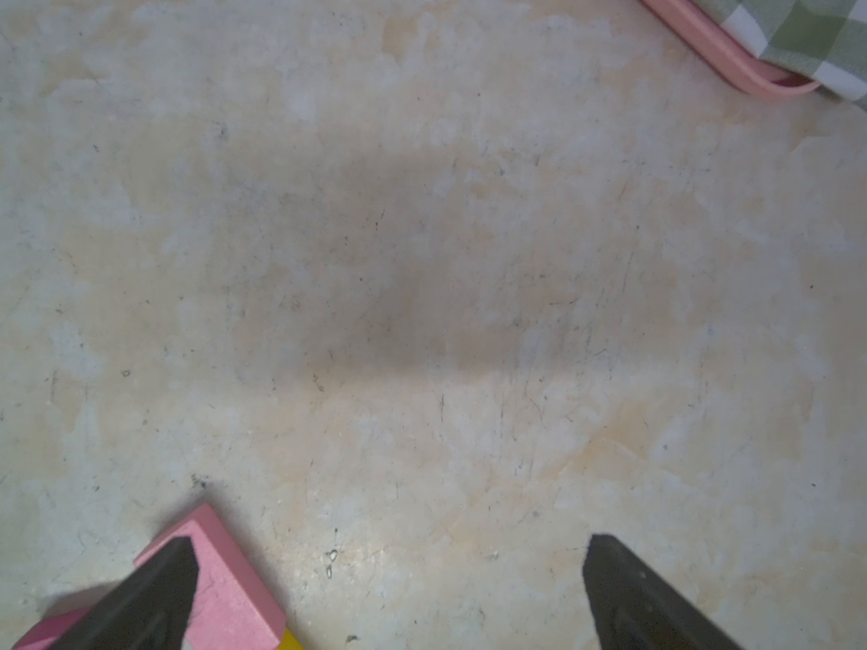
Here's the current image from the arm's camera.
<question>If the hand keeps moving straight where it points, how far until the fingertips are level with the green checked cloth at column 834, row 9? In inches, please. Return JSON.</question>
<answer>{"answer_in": 6.4}</answer>
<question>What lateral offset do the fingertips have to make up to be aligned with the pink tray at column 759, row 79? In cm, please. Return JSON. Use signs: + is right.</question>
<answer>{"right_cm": 16.6}</answer>
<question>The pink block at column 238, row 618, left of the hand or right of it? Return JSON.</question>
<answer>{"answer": "left"}</answer>
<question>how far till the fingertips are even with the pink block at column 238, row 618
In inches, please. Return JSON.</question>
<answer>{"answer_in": 1.0}</answer>
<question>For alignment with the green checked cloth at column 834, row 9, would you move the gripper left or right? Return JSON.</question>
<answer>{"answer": "right"}</answer>
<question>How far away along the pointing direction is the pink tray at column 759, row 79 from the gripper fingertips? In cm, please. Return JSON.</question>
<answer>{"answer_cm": 14.7}</answer>
